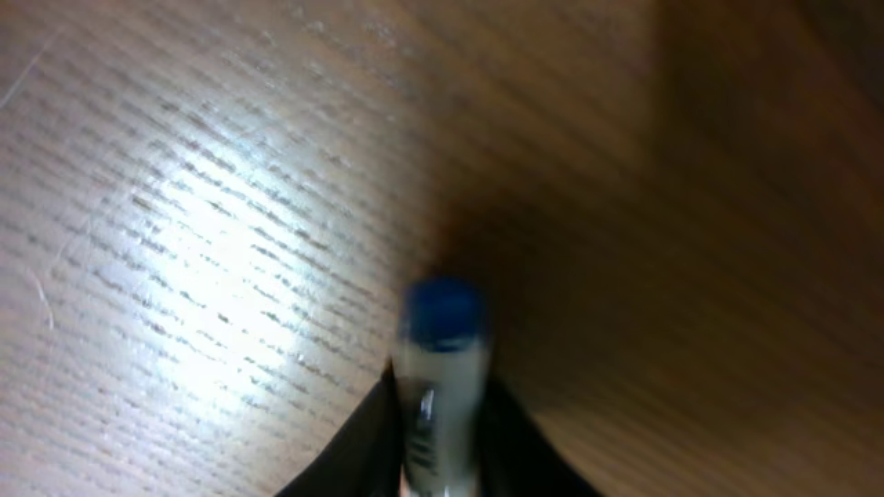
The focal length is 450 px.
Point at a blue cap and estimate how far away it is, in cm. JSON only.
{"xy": [444, 323], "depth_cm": 7.5}
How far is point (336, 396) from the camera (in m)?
0.098
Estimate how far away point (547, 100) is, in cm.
7.7
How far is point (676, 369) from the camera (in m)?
0.097
